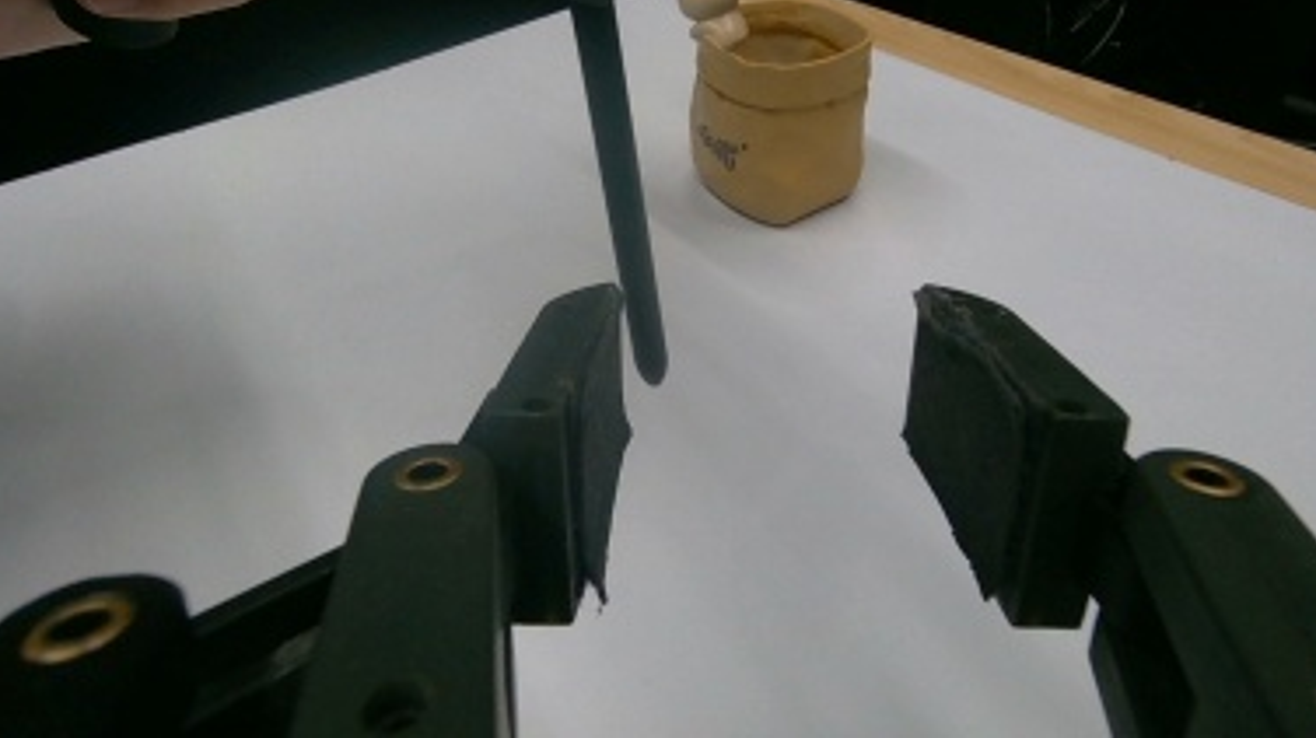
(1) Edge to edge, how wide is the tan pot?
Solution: 7.5 cm.
